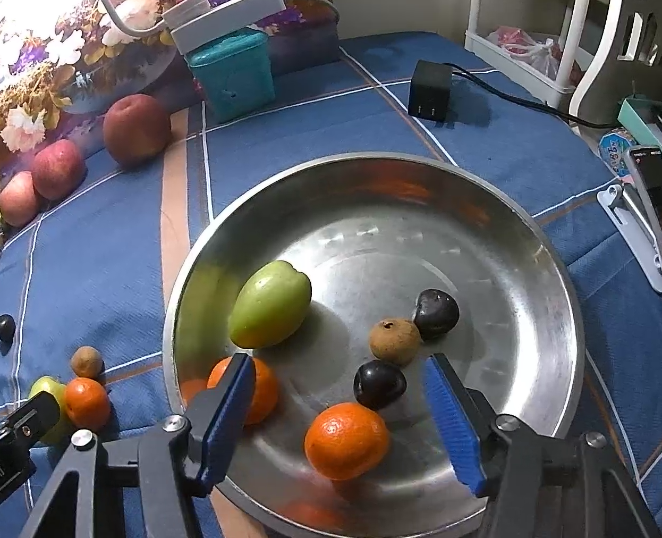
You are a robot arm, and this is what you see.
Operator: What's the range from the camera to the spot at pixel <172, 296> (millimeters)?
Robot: 174 mm
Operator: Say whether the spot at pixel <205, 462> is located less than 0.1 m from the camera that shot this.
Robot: Yes
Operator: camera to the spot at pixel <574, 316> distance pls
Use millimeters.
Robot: 142 mm
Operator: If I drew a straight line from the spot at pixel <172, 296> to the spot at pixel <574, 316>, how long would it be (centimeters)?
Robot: 23.0 cm
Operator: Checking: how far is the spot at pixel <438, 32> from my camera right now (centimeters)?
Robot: 43.7 cm
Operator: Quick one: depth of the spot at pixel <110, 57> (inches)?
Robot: 10.2 in
